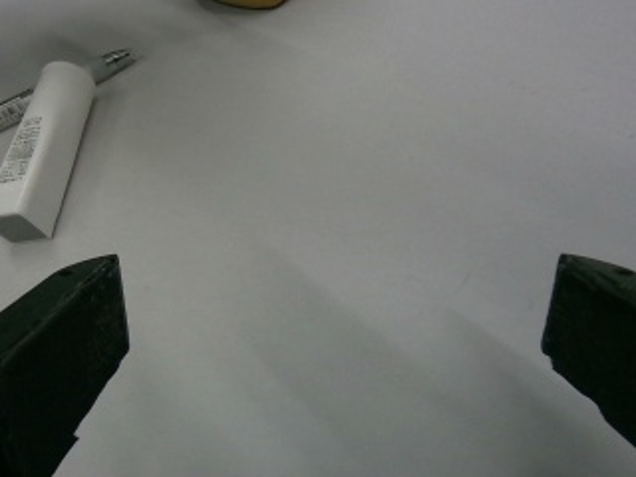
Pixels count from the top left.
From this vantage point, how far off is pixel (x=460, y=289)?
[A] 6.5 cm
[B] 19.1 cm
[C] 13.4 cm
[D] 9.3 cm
C
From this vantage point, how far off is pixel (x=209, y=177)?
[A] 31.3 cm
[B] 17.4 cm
B
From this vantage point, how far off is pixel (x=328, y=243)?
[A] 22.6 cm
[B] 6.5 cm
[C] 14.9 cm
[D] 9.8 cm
C
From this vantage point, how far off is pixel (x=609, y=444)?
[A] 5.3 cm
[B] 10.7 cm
B
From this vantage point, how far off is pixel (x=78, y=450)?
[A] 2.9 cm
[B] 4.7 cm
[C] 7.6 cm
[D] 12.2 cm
D
